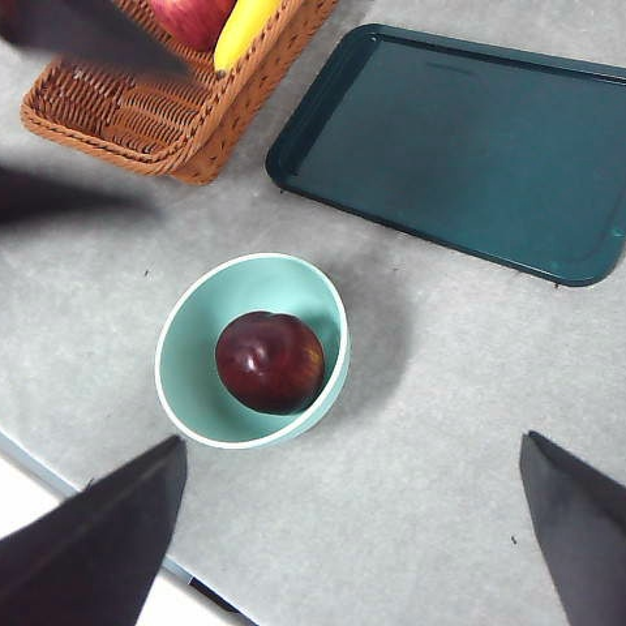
Query: How much reach is still needed along the approach axis to get level with the dark green tray @ x=487, y=145? Answer in cm. Format: JSON
Result: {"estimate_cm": 32.2}
Query: How much reach is still needed along the approach axis to get level with the plum @ x=271, y=361? Answer in cm. Format: JSON
Result: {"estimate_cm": 19.0}
Query: Is it a move to the right to line the TCP up with the dark green tray @ x=487, y=145? Format: JSON
Result: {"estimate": true}
Query: how far is the plum @ x=271, y=361 off the gripper centerline, left or right? Answer in cm. Format: JSON Count right as positive.
Result: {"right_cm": -4.6}
Query: quick one: wrist camera frame, up or down for the fingers to point at the dark green tray @ x=487, y=145
Format: JSON
Result: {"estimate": "up"}
